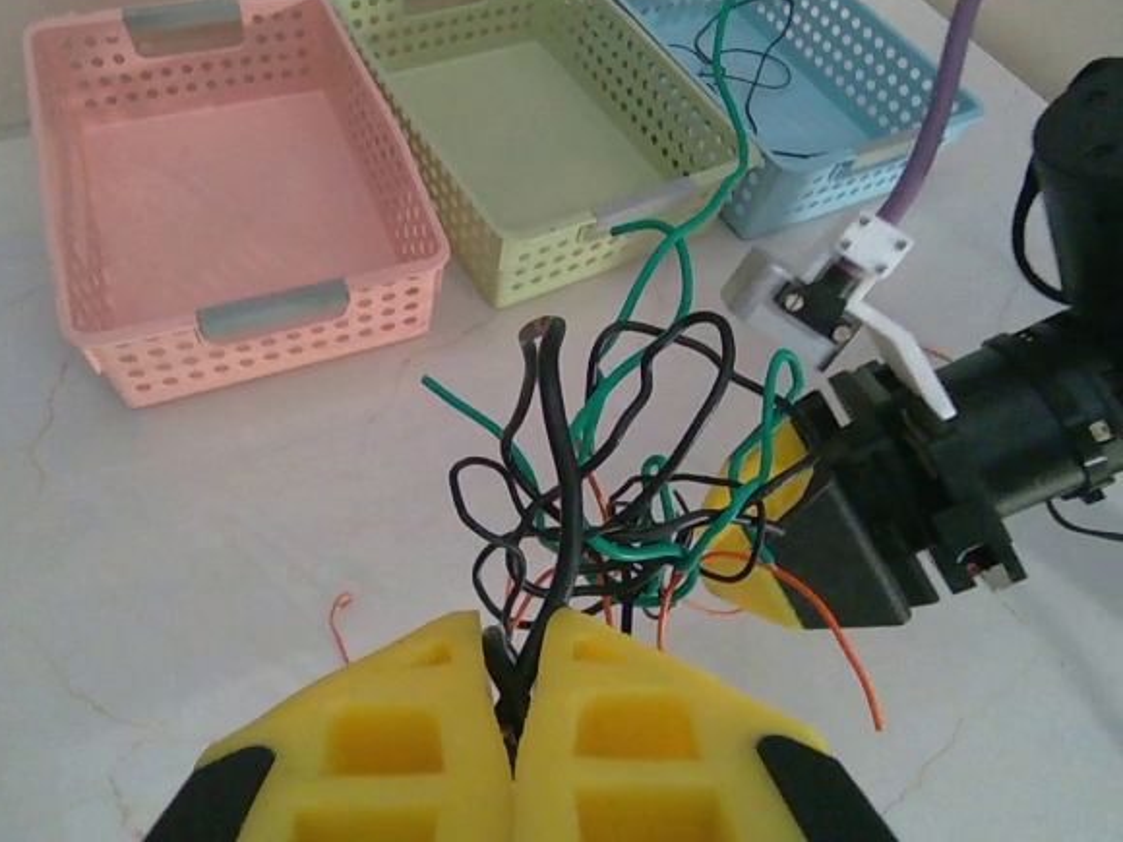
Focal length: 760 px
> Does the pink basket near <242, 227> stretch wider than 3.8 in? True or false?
True.
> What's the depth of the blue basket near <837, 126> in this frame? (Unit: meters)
0.678 m or so.
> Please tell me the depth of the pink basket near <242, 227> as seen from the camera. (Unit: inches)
Looks like 21.1 in.
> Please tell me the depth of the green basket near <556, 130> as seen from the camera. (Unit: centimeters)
Its depth is about 63.3 cm.
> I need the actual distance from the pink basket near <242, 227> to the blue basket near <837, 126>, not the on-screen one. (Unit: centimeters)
Somewhere around 51.7 cm.
